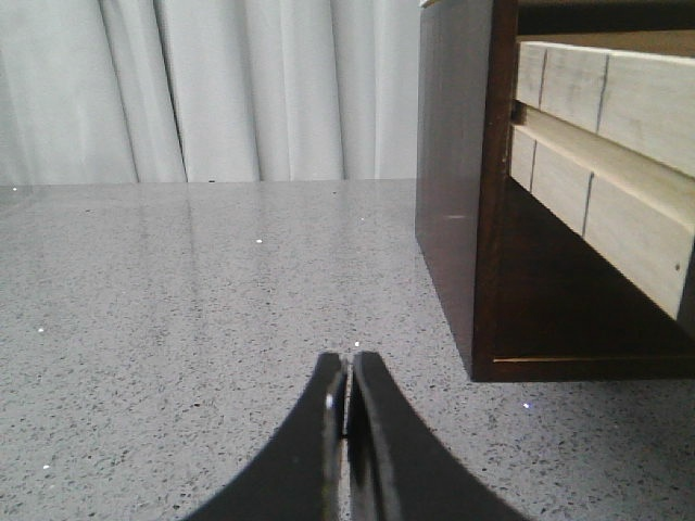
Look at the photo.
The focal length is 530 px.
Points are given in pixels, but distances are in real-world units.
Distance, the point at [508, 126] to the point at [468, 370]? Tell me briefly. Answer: Best guess: 13.7 cm.
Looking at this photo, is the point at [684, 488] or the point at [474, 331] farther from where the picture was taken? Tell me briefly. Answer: the point at [474, 331]
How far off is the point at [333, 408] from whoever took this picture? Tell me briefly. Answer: 8.8 cm or so.
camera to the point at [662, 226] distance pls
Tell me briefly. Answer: It's roughly 13.7 cm from the lens.
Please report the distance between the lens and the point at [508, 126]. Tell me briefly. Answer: Maybe 25.1 cm.
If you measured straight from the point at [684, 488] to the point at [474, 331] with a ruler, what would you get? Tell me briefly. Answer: I get 11.1 cm.
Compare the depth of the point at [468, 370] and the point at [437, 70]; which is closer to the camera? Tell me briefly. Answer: Should be the point at [468, 370].
